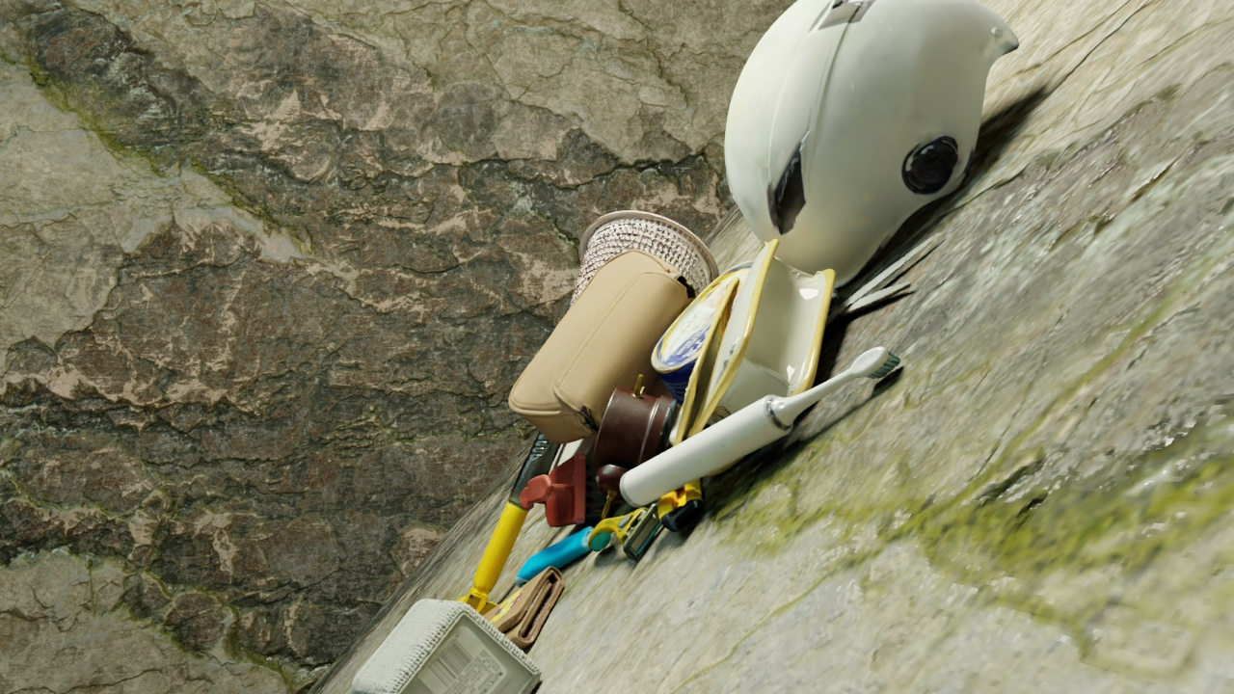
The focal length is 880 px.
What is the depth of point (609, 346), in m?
0.802
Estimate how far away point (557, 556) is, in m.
0.808
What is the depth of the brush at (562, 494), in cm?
86.0
